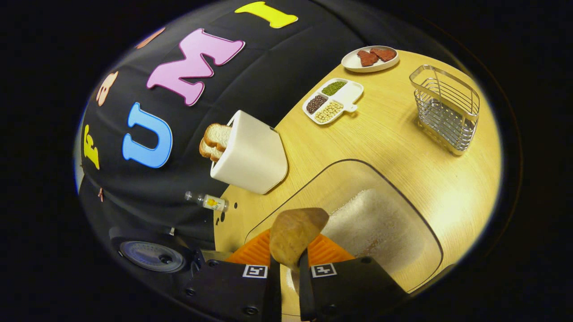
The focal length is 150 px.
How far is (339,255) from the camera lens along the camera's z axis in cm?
7.9

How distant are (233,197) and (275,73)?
0.603 meters

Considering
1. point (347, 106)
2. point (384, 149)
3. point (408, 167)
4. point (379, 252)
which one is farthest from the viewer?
point (347, 106)

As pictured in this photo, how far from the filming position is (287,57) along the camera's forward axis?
430 millimetres

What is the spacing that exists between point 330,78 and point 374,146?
14.51 inches

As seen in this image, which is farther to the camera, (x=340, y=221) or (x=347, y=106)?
(x=347, y=106)

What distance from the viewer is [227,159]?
0.268 m

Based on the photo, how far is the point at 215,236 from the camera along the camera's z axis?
55.5 cm

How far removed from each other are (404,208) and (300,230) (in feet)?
0.489

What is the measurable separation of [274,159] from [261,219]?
0.190m

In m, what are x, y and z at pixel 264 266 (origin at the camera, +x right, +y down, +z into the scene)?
(-0.014, 0.069, 0.064)

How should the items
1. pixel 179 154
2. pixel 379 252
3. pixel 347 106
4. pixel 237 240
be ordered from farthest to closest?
pixel 179 154 → pixel 237 240 → pixel 347 106 → pixel 379 252

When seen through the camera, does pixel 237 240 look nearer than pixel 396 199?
No

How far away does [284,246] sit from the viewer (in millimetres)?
86

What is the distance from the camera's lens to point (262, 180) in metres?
0.336

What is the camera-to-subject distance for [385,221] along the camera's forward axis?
144 mm

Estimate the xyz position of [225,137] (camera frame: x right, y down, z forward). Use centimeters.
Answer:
(-13.9, -6.9, 30.1)

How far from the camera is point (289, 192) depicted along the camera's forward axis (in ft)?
1.075

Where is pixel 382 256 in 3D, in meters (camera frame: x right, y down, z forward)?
(0.126, 0.138, 0.118)

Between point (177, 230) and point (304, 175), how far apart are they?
1.060m

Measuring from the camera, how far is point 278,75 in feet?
1.562

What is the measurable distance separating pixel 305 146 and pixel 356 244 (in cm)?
27.6

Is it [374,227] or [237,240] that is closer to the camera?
[374,227]
